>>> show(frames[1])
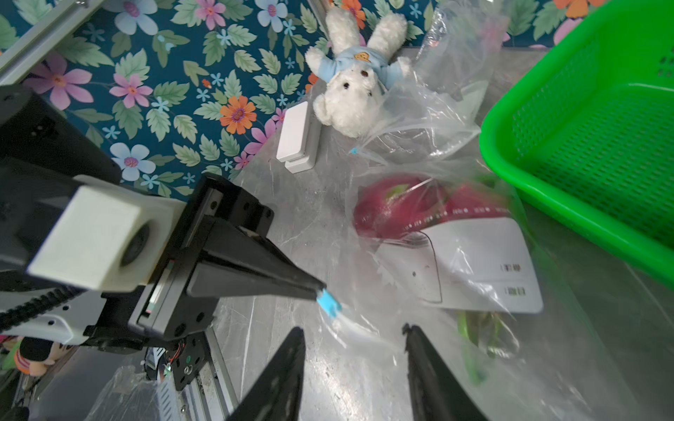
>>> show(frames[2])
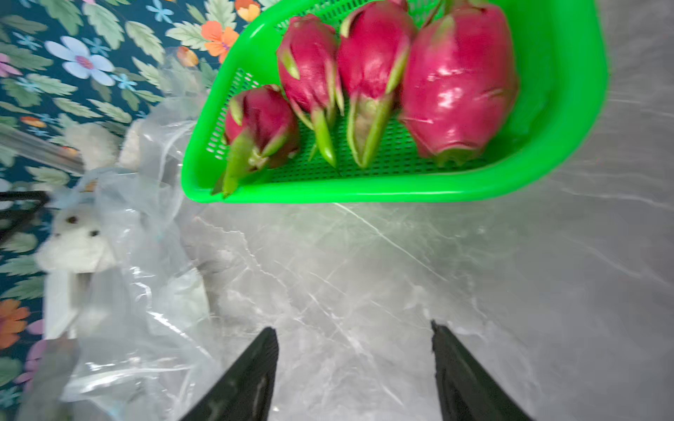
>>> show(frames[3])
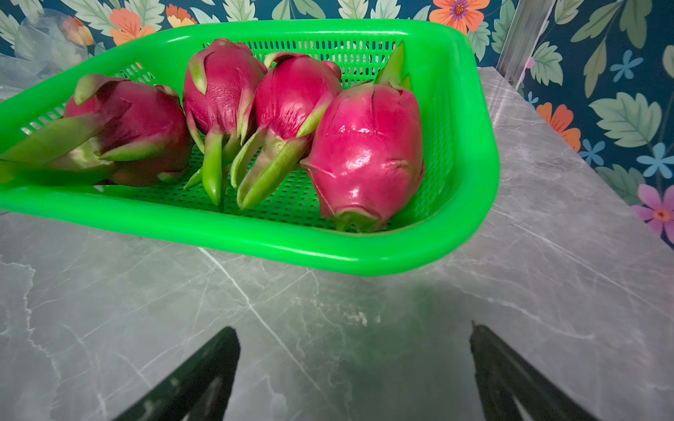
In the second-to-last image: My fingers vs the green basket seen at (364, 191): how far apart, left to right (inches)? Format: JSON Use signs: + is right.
{"right_in": 0.5}
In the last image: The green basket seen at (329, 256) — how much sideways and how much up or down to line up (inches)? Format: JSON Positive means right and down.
{"right_in": -0.3, "down_in": -1.1}
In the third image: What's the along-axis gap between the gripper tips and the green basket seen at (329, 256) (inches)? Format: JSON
{"estimate_in": 0.6}
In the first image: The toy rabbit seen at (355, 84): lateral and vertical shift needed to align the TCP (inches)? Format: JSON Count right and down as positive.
{"right_in": 0.6, "down_in": -3.2}
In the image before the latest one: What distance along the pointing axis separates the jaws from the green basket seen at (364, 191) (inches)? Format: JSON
{"estimate_in": 3.3}
